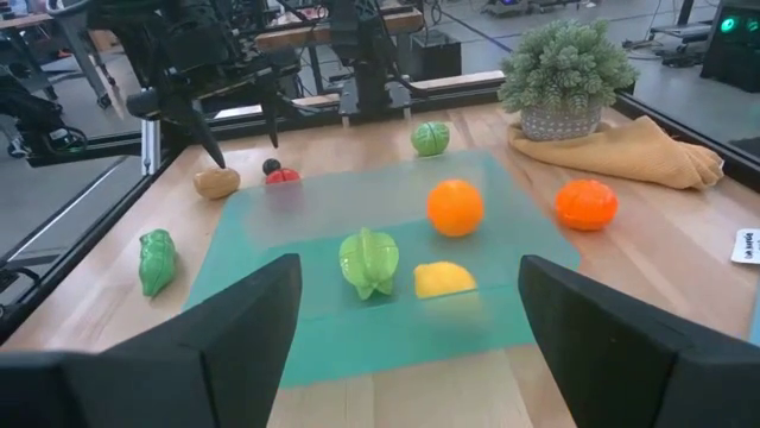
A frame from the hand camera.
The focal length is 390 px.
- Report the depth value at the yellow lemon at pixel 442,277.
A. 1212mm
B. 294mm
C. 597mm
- B. 294mm
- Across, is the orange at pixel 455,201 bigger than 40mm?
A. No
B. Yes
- B. Yes
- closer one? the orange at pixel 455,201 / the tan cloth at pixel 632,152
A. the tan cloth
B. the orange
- B. the orange
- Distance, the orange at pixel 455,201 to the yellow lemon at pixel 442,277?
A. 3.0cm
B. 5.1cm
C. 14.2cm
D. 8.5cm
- D. 8.5cm
